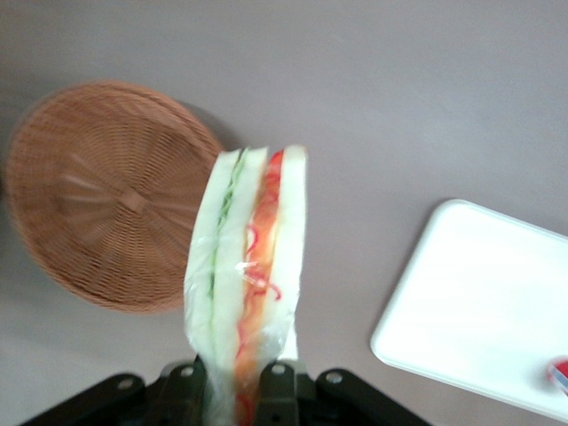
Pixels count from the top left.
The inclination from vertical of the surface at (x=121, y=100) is 54 degrees.
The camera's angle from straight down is 15 degrees.
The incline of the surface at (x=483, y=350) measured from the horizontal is 1 degree.
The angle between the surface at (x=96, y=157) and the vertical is 88 degrees.
